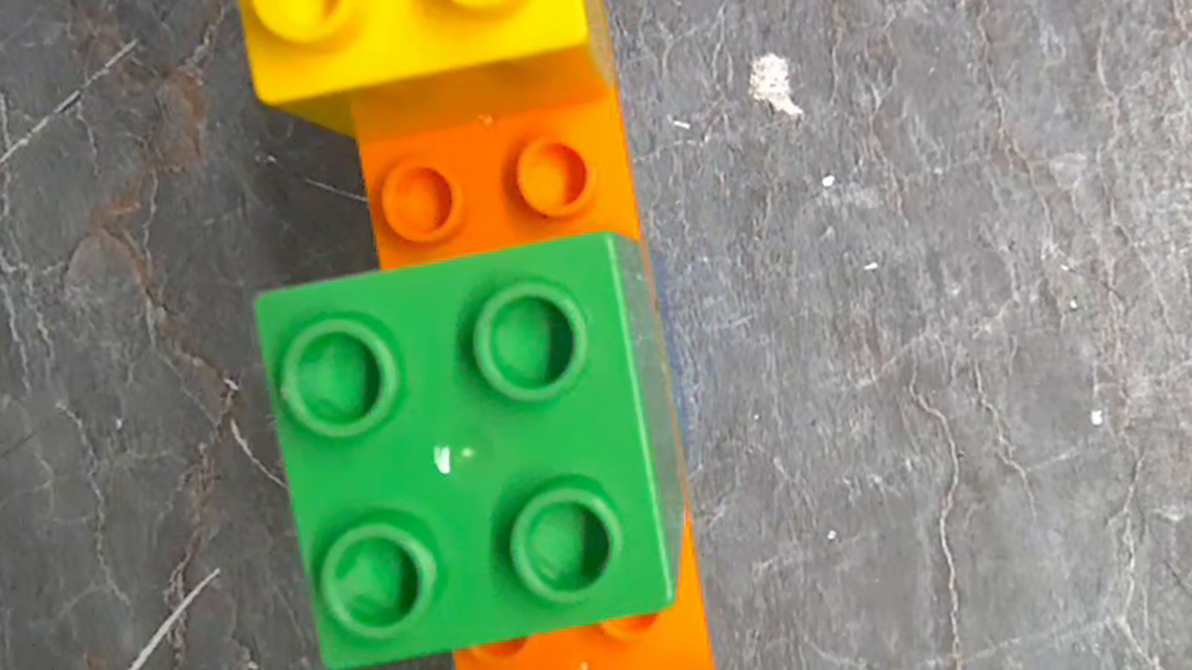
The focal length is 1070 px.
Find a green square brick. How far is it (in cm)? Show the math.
Position in the image: (472, 380)
Edges: (447, 260), (516, 636)
Size in pixels = √((516 - 447)² + (636 - 260)²) = 382 px
Physical size ≈ 3.4 cm
Distance = focal length × physical size / size in pixels = 1070 × 3.4 / 382 = 9.5 cm
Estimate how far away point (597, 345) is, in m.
0.101
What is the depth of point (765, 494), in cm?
18.7
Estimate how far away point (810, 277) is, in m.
0.187
